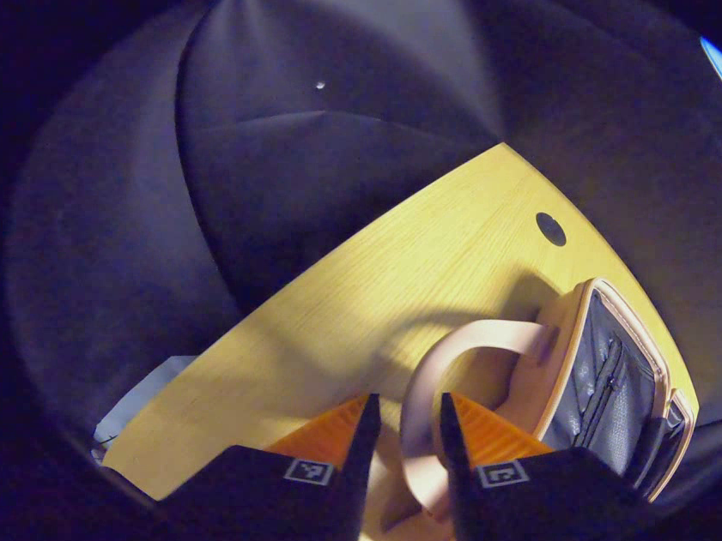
Next, the distance between the suitcase at <561, 344> and point <357, 351>. Tell me briefly. 13.3cm or so.
I need to know which is nearer the camera, point <277, 79> or point <357, 351>. Tell me briefly. Point <357, 351>, it seems.
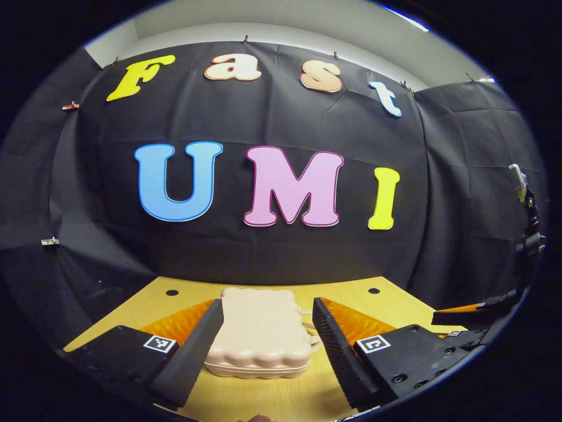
Next, the distance between point <335, 274> and point <172, 240>. Tell me briefly. 70.1cm or so.
I need to know which is nearer the camera, point <252, 213> or point <195, 348>. Tell me briefly. Point <195, 348>, it seems.
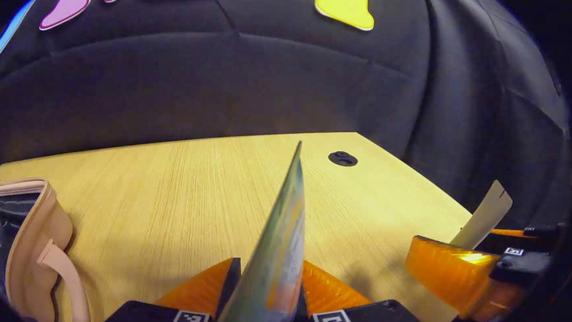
Next, the distance between the worktop at <160, 197> and point <100, 75>. Tell me briefly. 26.4cm or so.
I need to know which is nearer the camera, the worktop at <160, 197> or point <297, 92>. Tell me briefly. The worktop at <160, 197>, it seems.
